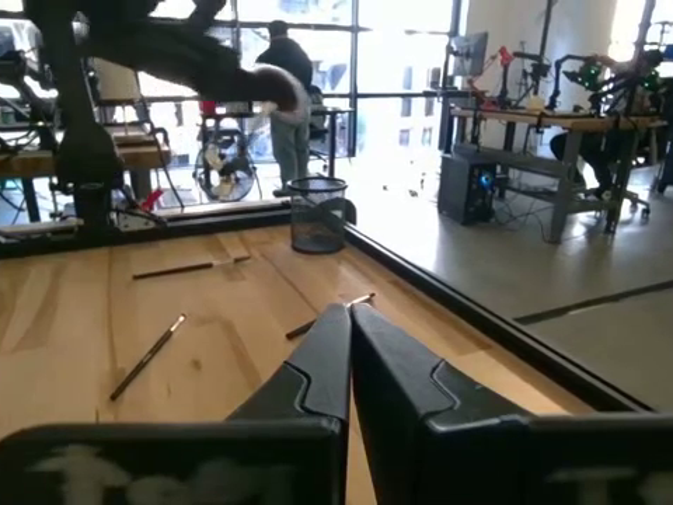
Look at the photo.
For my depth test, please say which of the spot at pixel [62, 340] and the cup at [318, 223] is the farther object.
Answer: the cup at [318, 223]
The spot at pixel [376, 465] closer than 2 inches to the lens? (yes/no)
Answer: no
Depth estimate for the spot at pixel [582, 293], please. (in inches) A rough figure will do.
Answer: 97 inches
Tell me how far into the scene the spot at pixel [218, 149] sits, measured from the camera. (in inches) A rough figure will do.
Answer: 156 inches
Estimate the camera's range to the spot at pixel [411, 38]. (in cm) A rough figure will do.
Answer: 452 centimeters
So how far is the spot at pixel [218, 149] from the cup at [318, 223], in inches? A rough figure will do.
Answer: 140 inches
